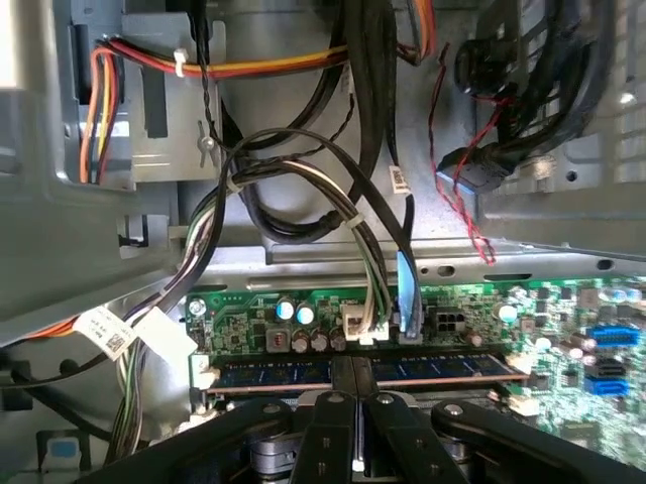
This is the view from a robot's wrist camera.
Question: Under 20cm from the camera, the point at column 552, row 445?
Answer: yes

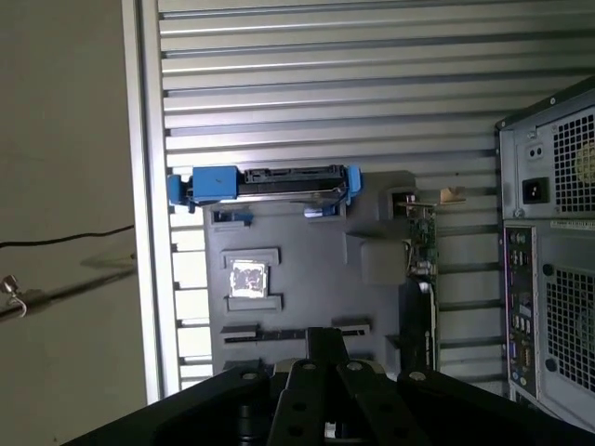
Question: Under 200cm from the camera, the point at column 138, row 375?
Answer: yes

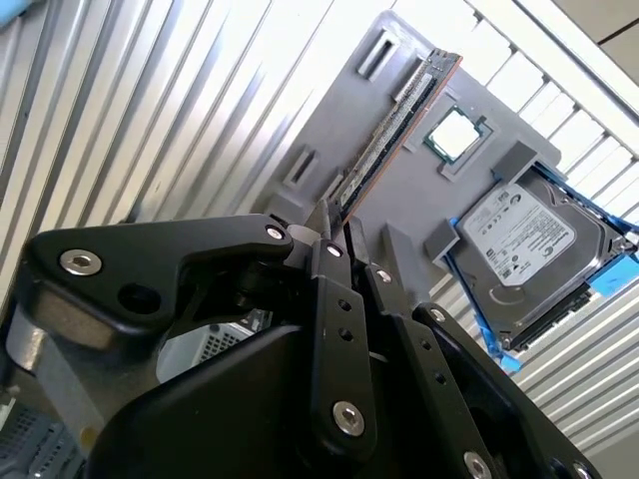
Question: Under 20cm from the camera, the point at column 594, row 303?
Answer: no

